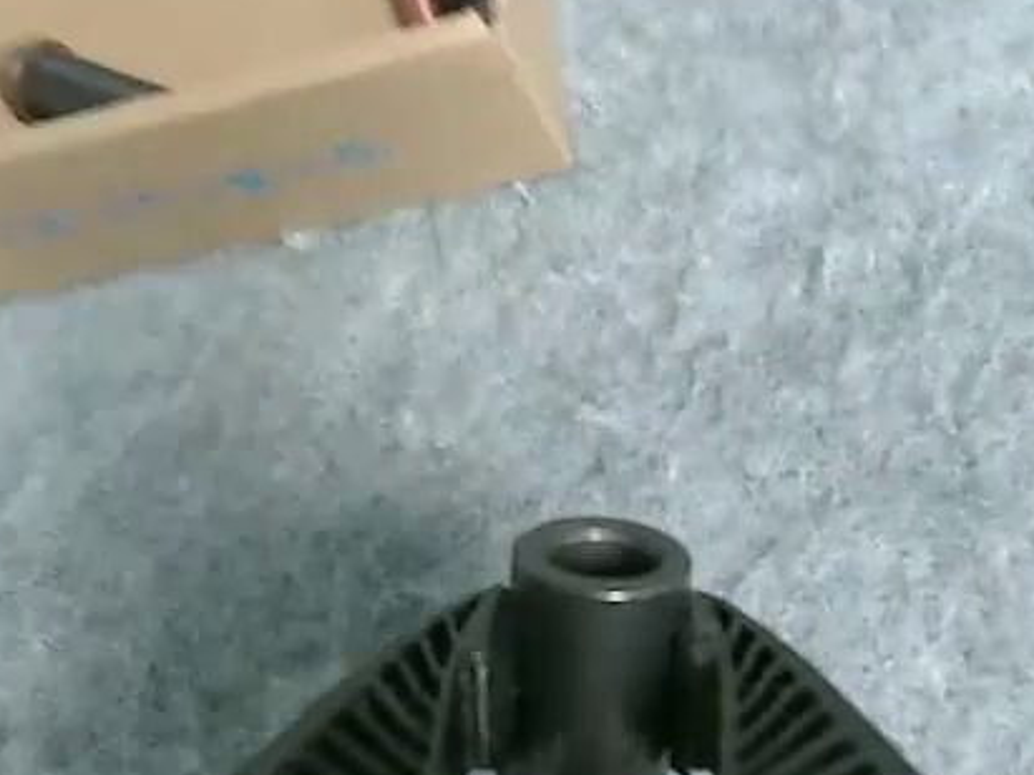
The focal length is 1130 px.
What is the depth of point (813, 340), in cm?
21.9
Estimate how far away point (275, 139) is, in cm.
21.3
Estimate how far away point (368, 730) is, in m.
0.10
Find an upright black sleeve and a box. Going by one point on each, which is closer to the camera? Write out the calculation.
Upright black sleeve: pixel (589, 710), depth ~ 12.1 cm
Box: pixel (194, 172), depth ~ 22.0 cm
Compare the depths: 12.1 < 22.0
Answer: upright black sleeve
